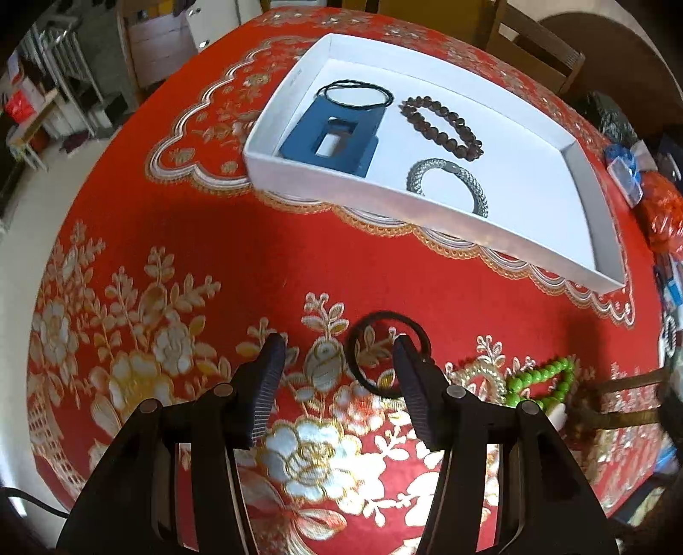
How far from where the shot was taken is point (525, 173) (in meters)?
0.190

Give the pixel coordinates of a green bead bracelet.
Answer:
(544, 376)

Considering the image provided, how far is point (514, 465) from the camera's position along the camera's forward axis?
0.159 ft

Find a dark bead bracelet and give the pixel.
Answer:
(442,124)

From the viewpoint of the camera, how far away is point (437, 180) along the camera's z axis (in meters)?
0.166

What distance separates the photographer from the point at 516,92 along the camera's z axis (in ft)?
0.883

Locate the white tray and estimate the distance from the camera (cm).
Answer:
[342, 184], 13.0 cm

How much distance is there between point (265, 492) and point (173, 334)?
9.9 centimetres

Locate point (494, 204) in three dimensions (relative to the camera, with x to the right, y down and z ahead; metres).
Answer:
(0.119, -0.057, 0.169)

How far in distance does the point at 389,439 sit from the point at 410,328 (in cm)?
6.2

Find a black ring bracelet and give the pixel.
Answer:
(372,329)

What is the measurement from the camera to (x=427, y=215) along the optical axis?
141 mm

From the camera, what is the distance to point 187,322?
12.5 centimetres

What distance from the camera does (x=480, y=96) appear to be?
0.701 ft

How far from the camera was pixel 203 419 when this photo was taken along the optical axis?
0.206ft

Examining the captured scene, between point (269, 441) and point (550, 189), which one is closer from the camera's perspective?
point (269, 441)

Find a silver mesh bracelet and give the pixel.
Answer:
(448,184)

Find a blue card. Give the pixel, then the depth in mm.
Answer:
(333,143), 163 mm

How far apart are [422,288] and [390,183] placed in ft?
0.230

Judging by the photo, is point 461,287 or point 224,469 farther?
point 461,287

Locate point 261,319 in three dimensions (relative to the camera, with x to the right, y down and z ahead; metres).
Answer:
(-0.040, 0.021, 0.130)
